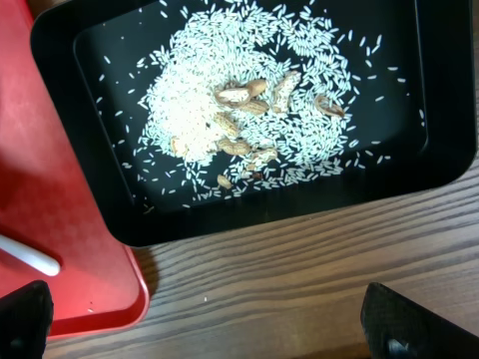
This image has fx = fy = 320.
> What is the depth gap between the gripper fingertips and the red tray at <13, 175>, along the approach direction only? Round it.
about 21 centimeters
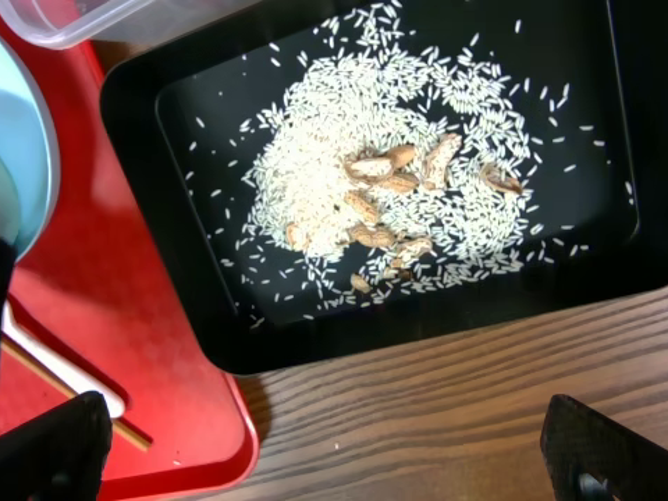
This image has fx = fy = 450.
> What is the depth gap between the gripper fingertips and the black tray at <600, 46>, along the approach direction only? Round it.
about 17 centimeters
